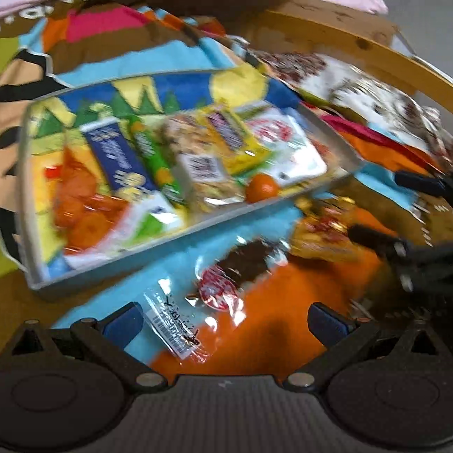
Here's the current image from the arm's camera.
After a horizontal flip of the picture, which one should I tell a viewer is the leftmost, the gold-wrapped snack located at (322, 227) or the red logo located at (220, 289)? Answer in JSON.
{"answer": "the gold-wrapped snack"}
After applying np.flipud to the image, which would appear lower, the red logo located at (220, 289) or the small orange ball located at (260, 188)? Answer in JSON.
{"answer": "the small orange ball"}
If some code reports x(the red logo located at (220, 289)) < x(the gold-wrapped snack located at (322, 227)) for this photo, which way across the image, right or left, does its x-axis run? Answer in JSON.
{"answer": "right"}
